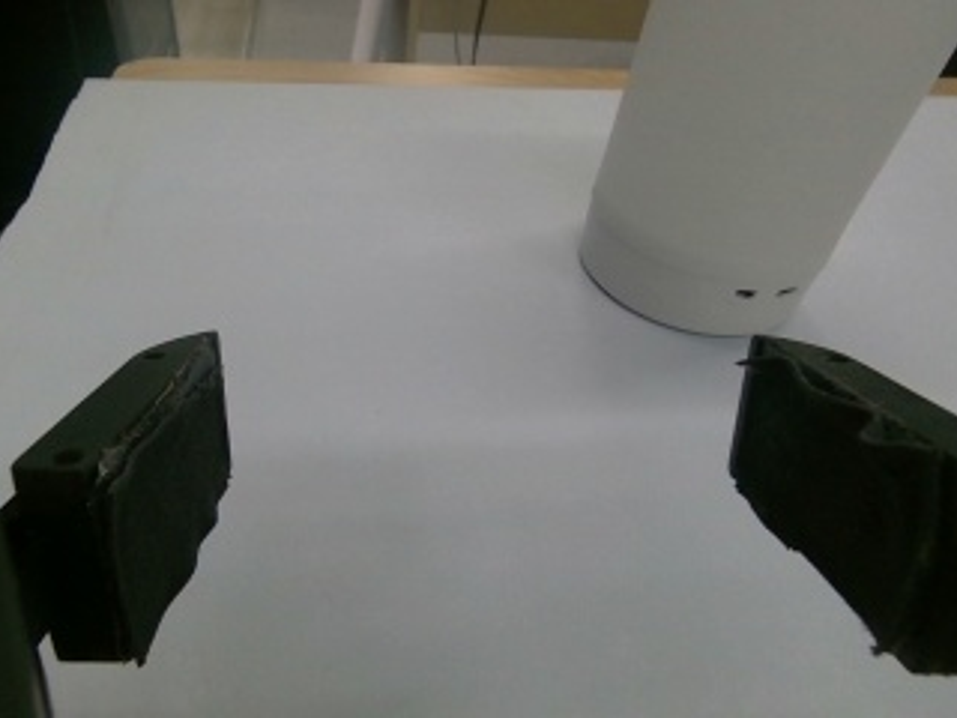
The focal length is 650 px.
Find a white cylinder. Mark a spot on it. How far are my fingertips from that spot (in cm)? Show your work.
Where the fingertips would meet: pixel (470, 402), depth ≈ 11.4 cm
White cylinder: pixel (764, 148), depth ≈ 18.4 cm
Forward = object depth − fingertip depth = 18.4 − 11.4 = 7.0 cm
Right of the fingertips ≈ 9.0 cm
Down from the fingertips ≈ -6.8 cm
Total distance = √(forward² + right² + down²) = √(7.0² + 9.0² + (-6.8)²) = 13.3 cm
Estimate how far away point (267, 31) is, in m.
2.30
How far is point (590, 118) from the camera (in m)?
0.36
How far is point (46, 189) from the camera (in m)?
0.27
